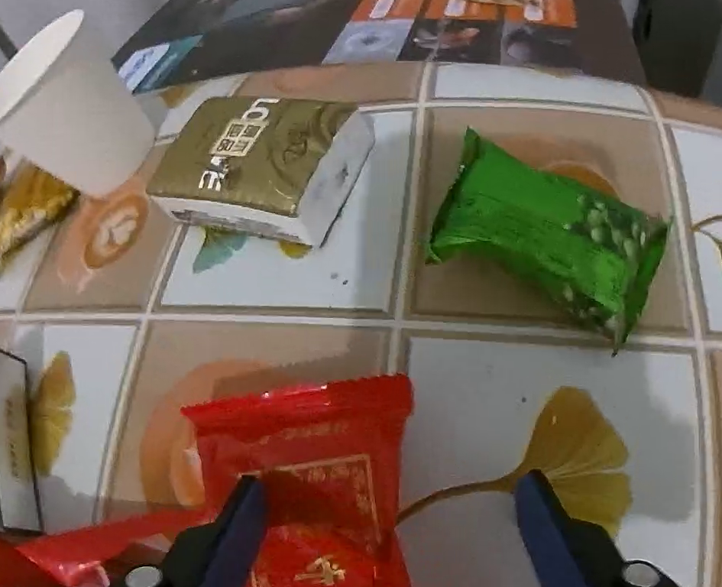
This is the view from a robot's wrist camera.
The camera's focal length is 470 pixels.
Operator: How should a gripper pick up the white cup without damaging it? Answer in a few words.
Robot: Grip its sides gently, without crushing it.
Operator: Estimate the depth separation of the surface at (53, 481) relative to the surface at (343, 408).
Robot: 0.026 m.
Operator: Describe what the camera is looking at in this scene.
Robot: The camera looks over a table surface patterned with tan and white squares, decorated with ginkgo leaves and coffee cups. On it are shiny red packaging, a green packet, a gold and white pack, a white cup and part of a gold wrapper. The two dark tips of the gripper show at the bottom edge.
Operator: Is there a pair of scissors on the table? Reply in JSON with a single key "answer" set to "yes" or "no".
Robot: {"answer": "no"}
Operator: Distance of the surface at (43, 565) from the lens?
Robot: 0.110 m.
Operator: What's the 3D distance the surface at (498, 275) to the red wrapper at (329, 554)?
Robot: 0.095 m.
